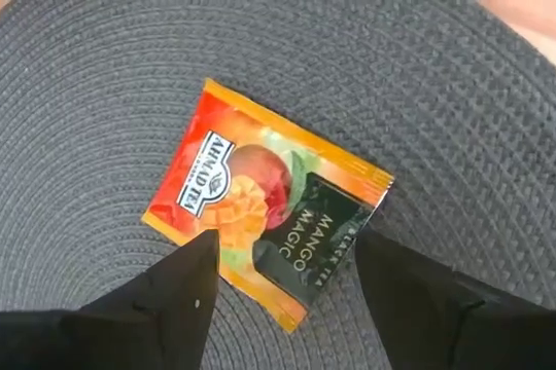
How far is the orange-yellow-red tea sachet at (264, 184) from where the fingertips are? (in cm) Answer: 2.4
